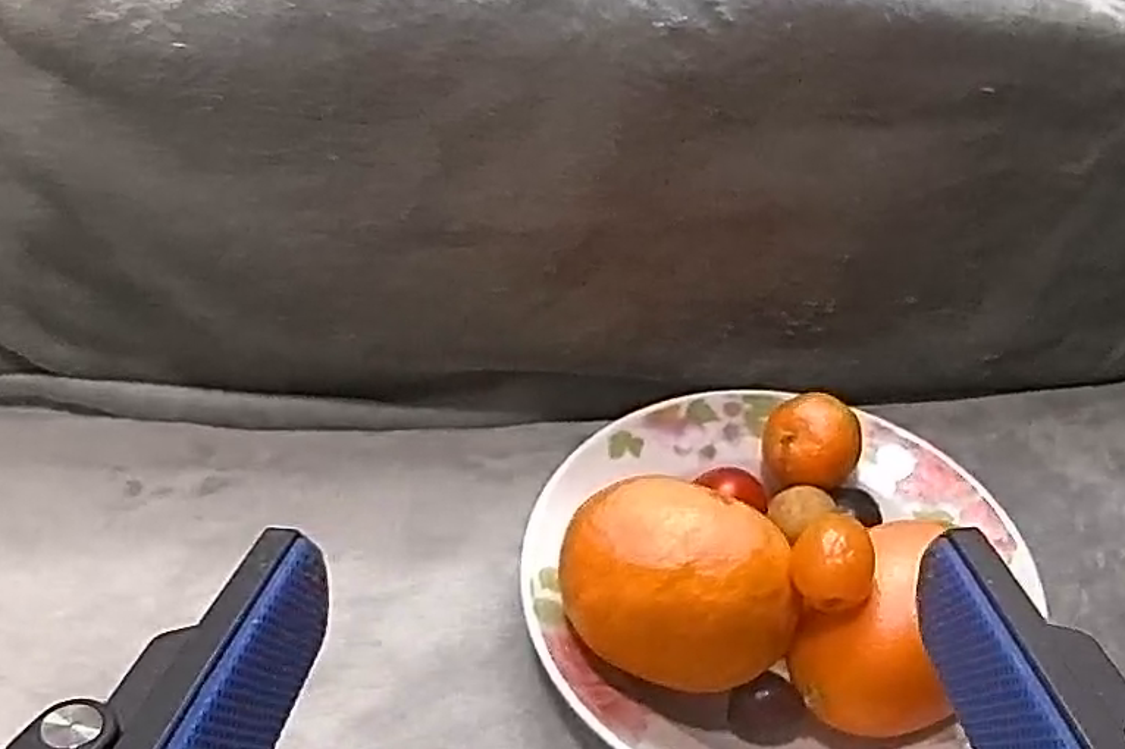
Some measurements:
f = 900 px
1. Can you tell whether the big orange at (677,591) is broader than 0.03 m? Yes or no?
yes
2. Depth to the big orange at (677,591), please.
Roughly 225 mm.
